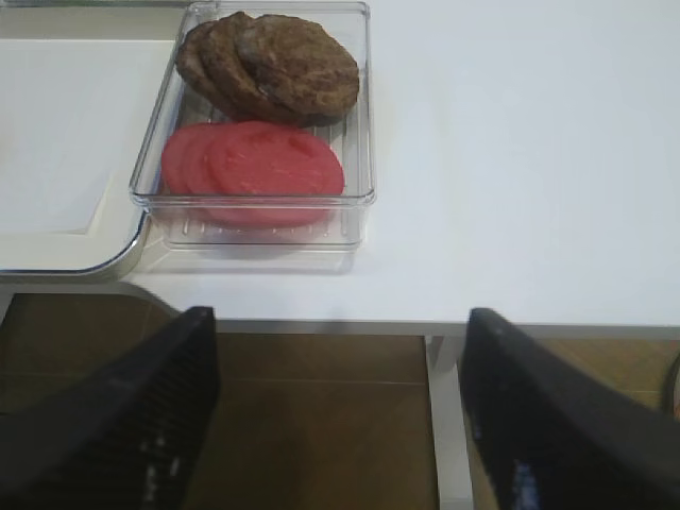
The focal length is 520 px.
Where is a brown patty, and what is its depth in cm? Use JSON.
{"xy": [305, 71], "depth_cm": 34.7}
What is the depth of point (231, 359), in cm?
113.2
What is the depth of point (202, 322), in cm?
10.7
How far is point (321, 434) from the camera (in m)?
1.041
